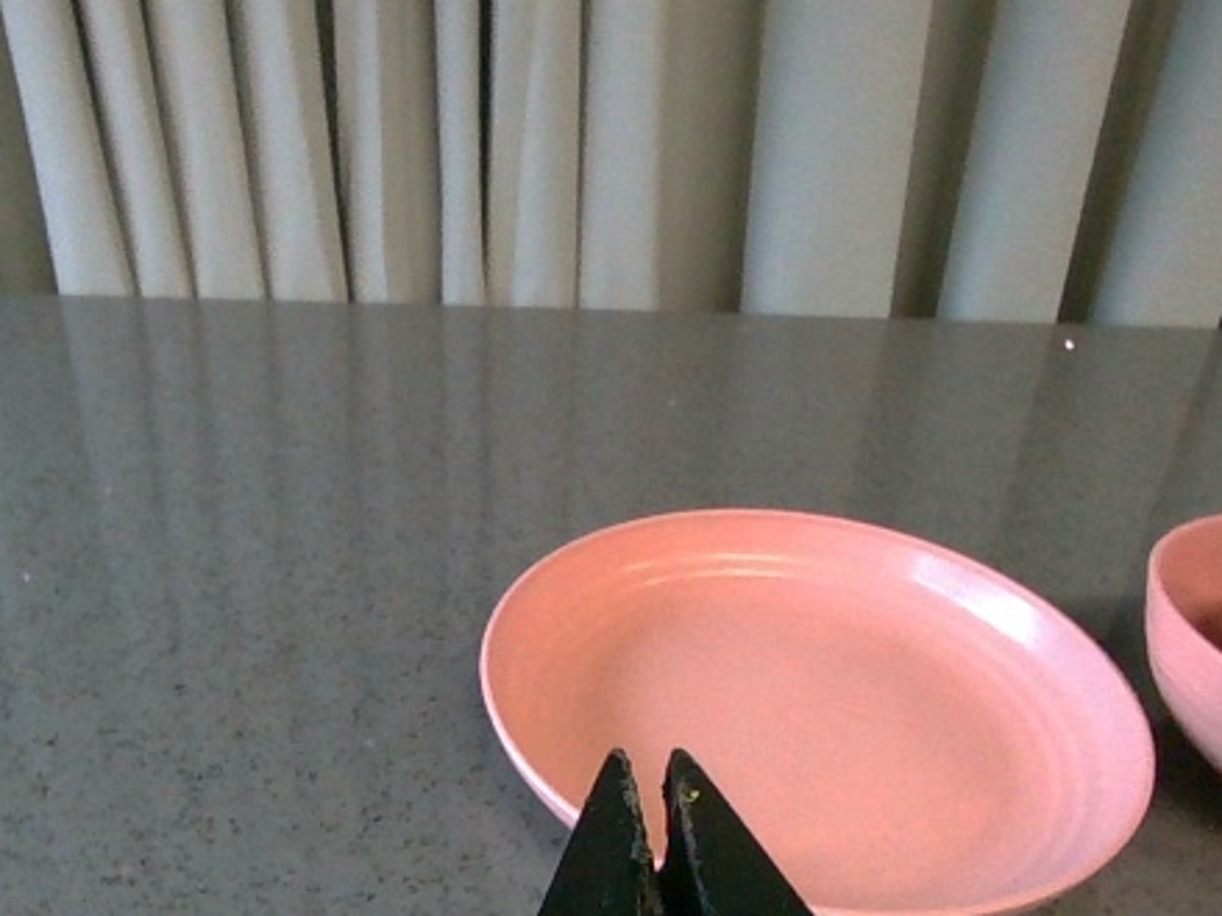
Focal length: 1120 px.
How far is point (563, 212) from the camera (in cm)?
69.3
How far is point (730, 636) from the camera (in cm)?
39.1
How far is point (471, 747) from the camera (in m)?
0.343
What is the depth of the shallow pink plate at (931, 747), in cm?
32.1
